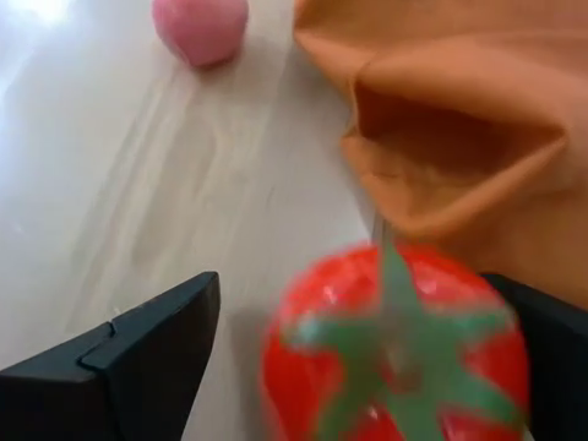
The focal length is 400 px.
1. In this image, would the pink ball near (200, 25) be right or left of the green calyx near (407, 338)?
left
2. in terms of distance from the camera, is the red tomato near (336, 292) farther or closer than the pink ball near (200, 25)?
closer
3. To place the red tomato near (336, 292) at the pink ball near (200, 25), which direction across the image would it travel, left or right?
left
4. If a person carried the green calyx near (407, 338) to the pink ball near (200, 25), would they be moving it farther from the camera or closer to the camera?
farther
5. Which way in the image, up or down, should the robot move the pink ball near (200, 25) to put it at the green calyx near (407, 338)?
down
